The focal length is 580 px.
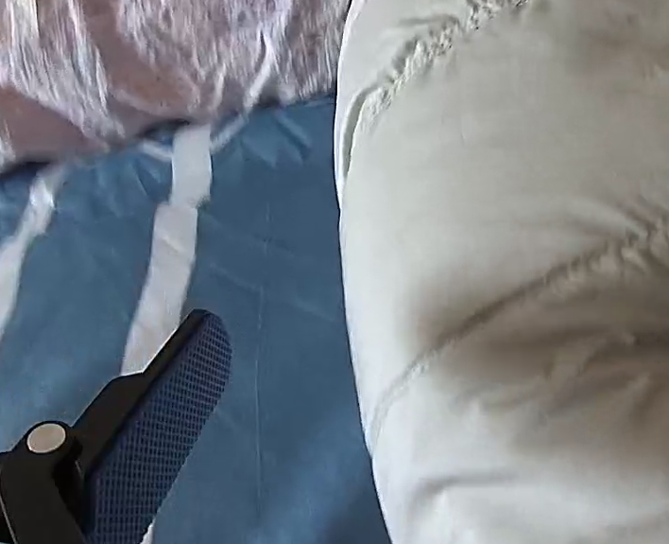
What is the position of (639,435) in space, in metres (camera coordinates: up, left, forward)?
(-0.029, -0.048, 0.085)

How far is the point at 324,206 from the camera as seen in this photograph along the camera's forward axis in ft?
0.997

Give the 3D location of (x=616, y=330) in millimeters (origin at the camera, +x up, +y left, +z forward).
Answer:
(-12, -51, 98)

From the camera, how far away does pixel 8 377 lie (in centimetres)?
28.6

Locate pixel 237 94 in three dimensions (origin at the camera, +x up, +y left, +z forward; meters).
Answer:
(0.108, 0.064, 0.352)

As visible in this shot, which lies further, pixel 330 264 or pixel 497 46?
pixel 330 264

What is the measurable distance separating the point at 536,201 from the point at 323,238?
183 millimetres

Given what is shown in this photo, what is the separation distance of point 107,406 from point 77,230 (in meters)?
0.291

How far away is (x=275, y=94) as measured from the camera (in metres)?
0.349

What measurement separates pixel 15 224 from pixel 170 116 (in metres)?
0.140

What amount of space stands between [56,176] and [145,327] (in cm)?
18.2

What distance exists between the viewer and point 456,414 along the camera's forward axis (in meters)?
0.105

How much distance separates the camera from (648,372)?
92 mm

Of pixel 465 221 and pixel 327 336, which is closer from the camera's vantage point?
pixel 465 221

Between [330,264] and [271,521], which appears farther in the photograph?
[330,264]

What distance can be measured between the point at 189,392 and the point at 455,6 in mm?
123

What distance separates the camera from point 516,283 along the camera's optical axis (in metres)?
0.109

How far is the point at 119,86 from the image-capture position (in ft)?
1.117

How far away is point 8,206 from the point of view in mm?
389

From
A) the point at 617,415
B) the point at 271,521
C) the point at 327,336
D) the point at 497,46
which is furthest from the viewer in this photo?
the point at 327,336

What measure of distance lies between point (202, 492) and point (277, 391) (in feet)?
0.180

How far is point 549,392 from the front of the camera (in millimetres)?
96

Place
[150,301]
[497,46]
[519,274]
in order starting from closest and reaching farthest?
[519,274] → [497,46] → [150,301]
